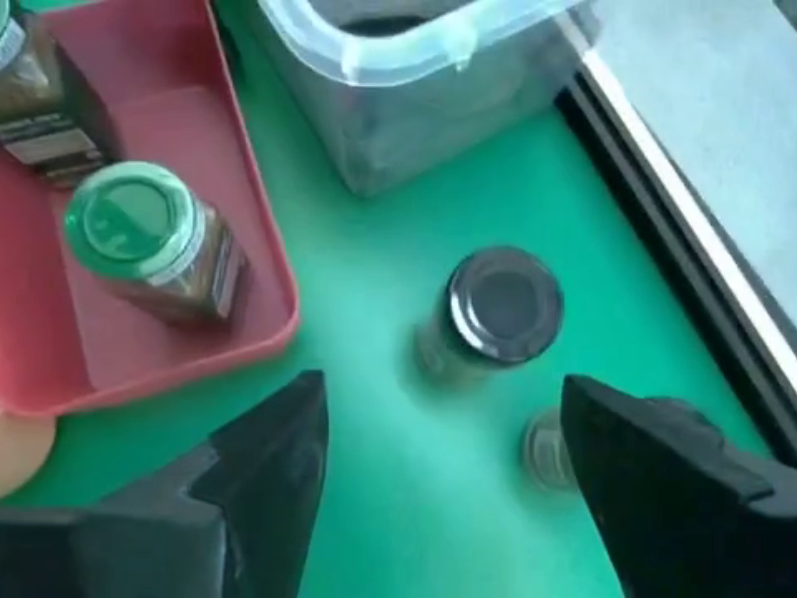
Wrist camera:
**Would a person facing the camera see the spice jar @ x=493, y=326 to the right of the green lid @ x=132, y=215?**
no

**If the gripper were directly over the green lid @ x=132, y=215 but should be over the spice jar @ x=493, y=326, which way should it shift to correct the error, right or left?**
right

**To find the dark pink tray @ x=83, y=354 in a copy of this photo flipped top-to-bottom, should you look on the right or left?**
left

